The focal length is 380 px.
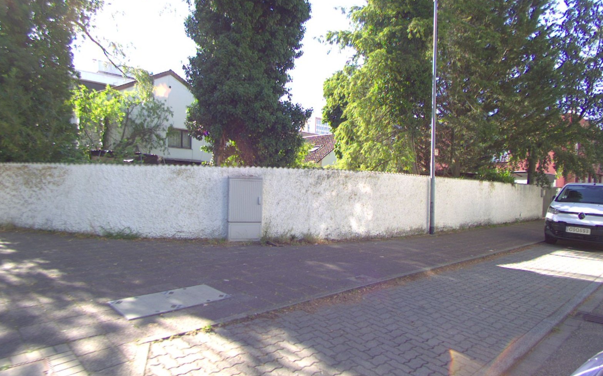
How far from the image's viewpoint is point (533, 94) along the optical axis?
590 inches

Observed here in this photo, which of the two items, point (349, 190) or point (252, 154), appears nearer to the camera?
point (349, 190)

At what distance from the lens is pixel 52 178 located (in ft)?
27.5

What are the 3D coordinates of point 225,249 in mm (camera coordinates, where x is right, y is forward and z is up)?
(-1481, 7318, -1147)

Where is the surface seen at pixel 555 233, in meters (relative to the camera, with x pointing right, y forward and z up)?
(7.29, 11.63, -1.27)

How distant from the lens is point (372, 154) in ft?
56.5

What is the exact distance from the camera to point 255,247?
7.74m

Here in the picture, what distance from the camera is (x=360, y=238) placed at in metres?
9.81

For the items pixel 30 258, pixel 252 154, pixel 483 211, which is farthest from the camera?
pixel 483 211

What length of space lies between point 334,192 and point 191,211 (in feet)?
11.5

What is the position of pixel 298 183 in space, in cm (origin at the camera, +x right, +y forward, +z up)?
(-8, 908, 11)

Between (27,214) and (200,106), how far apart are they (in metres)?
4.77

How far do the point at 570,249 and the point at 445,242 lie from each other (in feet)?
12.1

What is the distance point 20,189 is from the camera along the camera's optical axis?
28.2 ft

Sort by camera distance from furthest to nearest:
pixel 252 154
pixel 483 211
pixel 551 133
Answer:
pixel 551 133, pixel 483 211, pixel 252 154

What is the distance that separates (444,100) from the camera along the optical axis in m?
18.2

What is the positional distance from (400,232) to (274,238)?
13.1ft

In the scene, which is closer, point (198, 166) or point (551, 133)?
point (198, 166)

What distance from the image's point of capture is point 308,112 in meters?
8.98

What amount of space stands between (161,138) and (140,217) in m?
15.4

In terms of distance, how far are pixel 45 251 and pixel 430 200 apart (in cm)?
1023

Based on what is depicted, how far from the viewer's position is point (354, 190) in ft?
32.1

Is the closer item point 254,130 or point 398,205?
point 254,130
